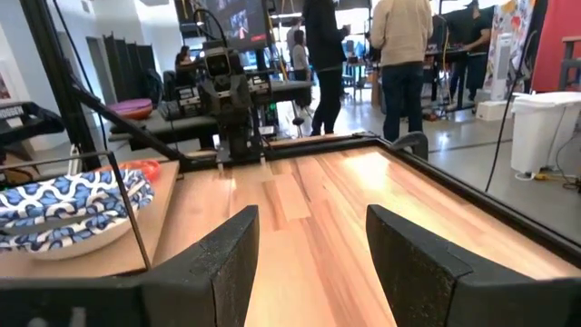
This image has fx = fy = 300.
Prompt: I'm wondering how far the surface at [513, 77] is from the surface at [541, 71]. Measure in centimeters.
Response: 37.1

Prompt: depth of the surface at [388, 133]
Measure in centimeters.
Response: 301.1

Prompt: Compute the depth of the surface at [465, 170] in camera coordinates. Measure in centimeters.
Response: 257.5

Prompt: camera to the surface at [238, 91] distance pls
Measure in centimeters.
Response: 55.1

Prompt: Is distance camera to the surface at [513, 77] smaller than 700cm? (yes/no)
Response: Yes

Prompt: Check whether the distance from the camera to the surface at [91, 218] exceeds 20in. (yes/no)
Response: No

